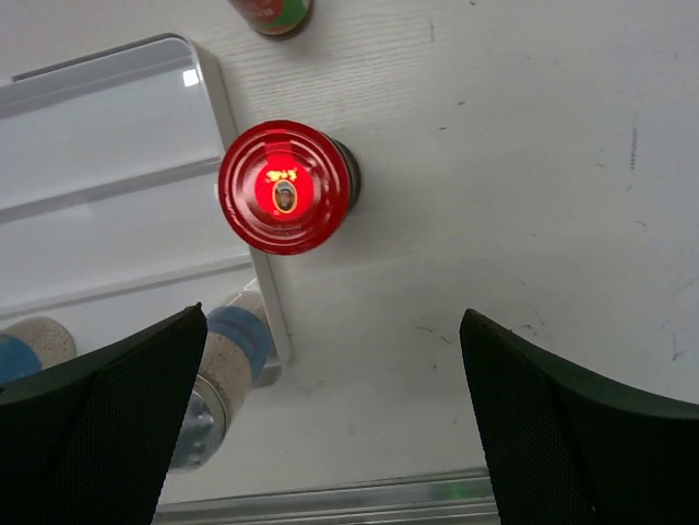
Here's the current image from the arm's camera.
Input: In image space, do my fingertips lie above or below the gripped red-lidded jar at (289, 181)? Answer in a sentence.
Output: In the image, the fingertips are below the gripped red-lidded jar at (289, 181).
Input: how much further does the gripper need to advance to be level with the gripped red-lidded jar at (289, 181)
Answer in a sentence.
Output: For the fingertips to be even with the gripped red-lidded jar at (289, 181), the arm must advance 3.3 in.
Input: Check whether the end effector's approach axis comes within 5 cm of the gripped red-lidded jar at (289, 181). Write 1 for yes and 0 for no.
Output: 1
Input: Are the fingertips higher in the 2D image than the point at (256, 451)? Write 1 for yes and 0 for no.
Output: 1.
